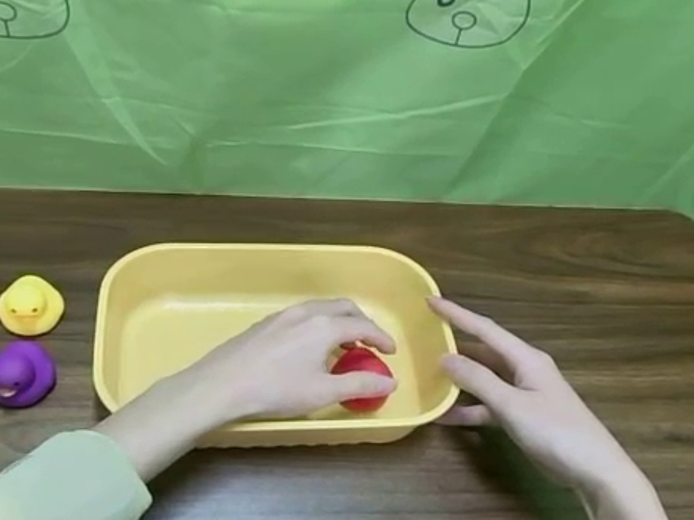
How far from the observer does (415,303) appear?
548mm

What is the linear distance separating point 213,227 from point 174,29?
0.647 ft

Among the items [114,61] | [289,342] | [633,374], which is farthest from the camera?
[633,374]

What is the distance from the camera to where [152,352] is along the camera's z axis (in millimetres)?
525

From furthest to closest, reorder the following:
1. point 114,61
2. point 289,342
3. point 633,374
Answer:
point 633,374 > point 114,61 > point 289,342

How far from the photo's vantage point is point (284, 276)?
0.56 metres

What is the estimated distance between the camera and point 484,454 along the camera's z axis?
20.31 inches

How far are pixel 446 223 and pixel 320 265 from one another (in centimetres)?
17.6

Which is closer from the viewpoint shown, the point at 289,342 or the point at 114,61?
the point at 289,342

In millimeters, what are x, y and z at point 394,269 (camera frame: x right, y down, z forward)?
(36, 8, 549)

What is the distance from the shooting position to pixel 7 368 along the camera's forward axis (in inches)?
17.54

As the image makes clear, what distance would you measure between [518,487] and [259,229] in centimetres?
31.1

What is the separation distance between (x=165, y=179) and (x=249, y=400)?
0.28 metres

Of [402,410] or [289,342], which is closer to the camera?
[289,342]

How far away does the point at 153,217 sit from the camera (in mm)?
613

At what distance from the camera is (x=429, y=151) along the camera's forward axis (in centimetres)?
62.0

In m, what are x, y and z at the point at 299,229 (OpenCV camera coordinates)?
(-0.043, -0.029, 0.630)

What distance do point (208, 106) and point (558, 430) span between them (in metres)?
0.35

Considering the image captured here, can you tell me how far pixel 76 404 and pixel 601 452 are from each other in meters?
0.35

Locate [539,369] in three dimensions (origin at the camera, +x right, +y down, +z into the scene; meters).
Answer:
(0.122, 0.079, 0.460)

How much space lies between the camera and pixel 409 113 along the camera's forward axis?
22.76 inches

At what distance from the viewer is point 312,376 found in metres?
0.43
